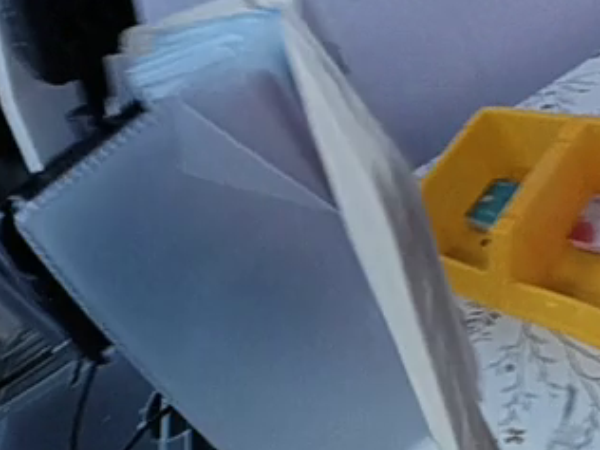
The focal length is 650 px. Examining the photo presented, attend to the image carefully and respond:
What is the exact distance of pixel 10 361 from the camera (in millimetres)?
1036

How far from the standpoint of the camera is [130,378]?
2.576ft

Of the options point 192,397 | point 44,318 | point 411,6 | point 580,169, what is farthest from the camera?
point 44,318

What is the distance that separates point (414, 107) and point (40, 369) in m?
0.689

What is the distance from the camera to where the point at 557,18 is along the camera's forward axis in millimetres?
731

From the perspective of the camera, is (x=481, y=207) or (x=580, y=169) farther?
(x=481, y=207)

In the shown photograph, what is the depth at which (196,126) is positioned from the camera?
0.143 m

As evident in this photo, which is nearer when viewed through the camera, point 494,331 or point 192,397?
point 192,397

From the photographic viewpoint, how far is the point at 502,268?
487 millimetres

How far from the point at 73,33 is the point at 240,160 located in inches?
2.56

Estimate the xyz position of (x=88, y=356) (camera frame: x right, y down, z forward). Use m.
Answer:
(-0.071, 0.044, 0.207)

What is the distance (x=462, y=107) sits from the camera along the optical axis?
785 mm

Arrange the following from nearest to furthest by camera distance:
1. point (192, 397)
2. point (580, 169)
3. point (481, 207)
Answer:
point (192, 397), point (580, 169), point (481, 207)

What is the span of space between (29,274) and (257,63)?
10.5 centimetres

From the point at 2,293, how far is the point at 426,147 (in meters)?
0.608

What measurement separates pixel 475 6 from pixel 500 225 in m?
0.347

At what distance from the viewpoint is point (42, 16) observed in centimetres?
15.4

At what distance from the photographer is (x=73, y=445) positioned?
0.752 metres

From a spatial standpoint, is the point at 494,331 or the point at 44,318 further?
the point at 44,318

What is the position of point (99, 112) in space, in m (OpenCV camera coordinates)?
(-0.061, -0.033, 0.187)

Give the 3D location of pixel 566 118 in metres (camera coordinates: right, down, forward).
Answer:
(0.232, -0.091, 0.526)

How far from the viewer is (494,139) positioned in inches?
24.16

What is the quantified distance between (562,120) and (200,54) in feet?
1.522
